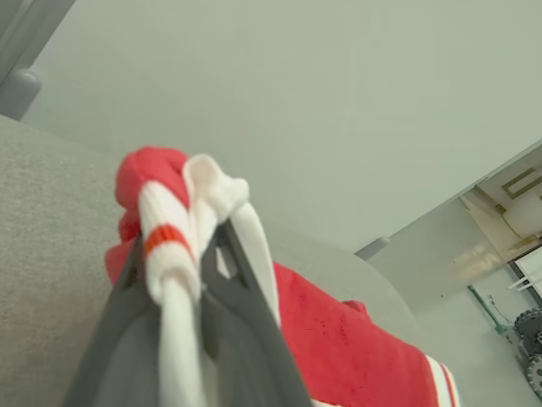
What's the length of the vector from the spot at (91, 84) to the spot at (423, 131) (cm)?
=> 61.1
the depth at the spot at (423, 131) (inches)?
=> 36.6
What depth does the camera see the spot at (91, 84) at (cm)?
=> 59.1
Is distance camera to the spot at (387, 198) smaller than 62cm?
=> No
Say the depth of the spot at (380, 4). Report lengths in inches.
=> 26.3
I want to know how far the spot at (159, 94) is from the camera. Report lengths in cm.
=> 64.5
